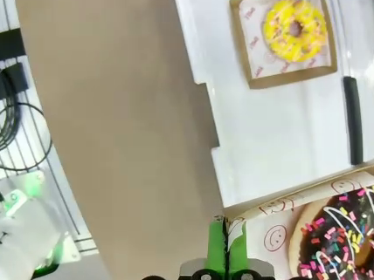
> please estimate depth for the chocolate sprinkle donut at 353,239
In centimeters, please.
16.1 centimeters
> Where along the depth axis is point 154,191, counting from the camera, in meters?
0.507 meters
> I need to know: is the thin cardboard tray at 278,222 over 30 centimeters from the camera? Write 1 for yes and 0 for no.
0
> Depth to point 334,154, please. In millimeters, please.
490 millimeters
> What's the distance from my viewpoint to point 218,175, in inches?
18.7 inches
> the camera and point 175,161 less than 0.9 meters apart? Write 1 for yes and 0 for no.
1
